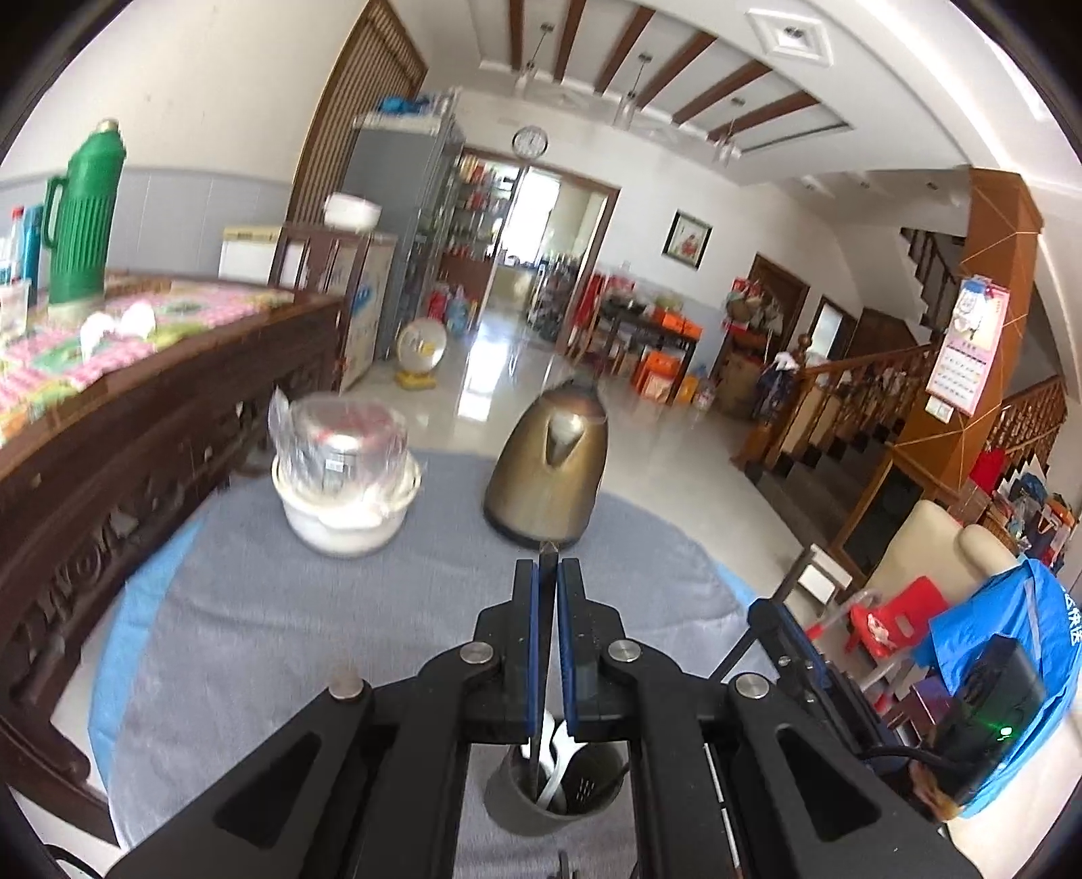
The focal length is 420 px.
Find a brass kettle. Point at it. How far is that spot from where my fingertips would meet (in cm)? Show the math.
Where the fingertips would meet: pixel (539, 572), depth ≈ 13.1 cm
Brass kettle: pixel (546, 477), depth ≈ 54.7 cm
Ahead = object depth − fingertip depth = 54.7 − 13.1 = 41.6 cm
Right of the fingertips ≈ 0.9 cm
Down from the fingertips ≈ -1.7 cm
Straight-line distance = √(ahead² + right² + down²) = √(41.6² + 0.9² + (-1.7)²) = 41.6 cm
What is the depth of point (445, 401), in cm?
246.8
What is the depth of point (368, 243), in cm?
126.9
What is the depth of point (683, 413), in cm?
399.6
